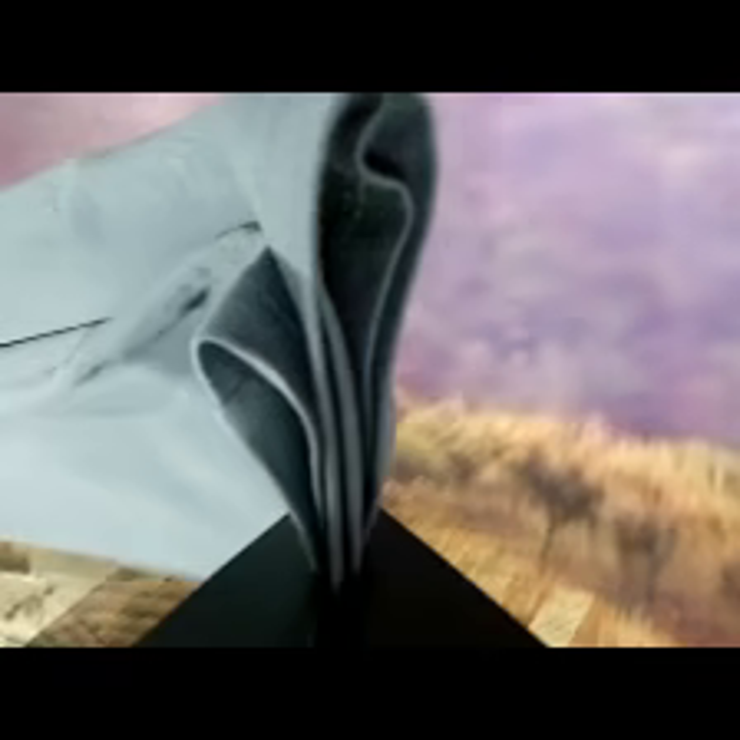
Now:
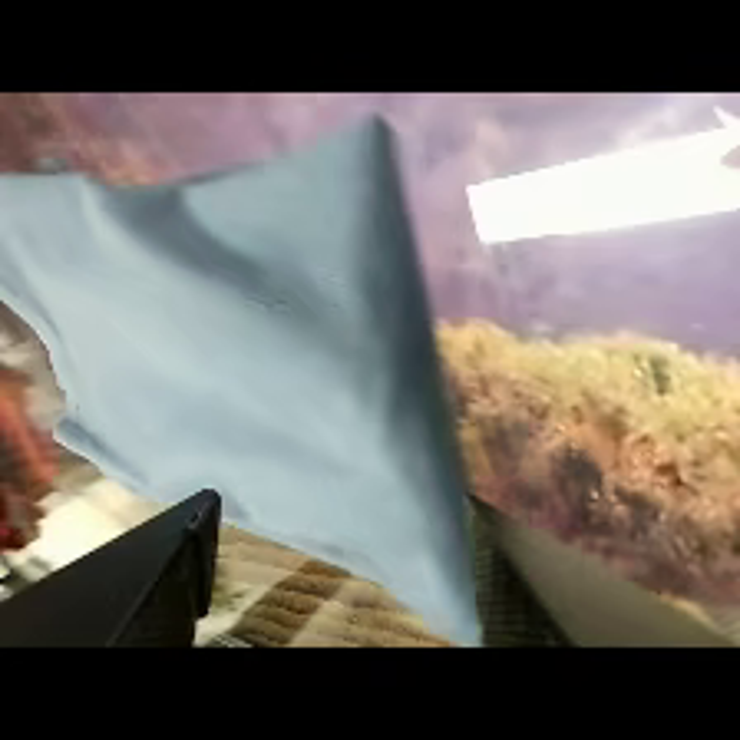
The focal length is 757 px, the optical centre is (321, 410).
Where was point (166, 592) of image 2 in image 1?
on the gripper
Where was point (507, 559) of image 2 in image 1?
on the gripper
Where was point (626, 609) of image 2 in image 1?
on the gripper
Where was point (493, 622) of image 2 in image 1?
on the gripper
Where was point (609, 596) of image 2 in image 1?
on the gripper
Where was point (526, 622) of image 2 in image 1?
on the gripper
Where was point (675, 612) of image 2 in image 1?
on the gripper
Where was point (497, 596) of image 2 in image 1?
on the gripper
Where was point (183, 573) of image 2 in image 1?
on the gripper
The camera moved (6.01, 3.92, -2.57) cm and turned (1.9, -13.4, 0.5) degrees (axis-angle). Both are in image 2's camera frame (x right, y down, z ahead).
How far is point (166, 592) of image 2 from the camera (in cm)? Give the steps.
In image 1: it moves with the camera, so can't triangulate
Depth by eye ≈ 13.3 cm
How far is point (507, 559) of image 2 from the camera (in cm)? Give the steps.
In image 1: it moves with the camera, so can't triangulate
Depth by eye ≈ 13.4 cm
